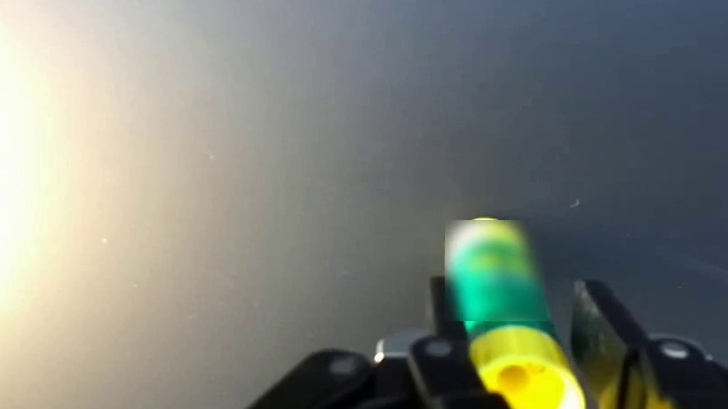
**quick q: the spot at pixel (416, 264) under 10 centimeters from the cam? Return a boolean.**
false

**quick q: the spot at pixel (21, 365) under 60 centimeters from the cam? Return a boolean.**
true

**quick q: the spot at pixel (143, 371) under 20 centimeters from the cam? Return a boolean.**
false

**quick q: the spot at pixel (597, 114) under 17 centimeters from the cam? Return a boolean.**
false

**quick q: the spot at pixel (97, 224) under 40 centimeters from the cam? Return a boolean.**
true

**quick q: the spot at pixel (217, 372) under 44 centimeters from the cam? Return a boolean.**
true

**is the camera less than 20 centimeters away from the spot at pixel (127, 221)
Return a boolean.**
false

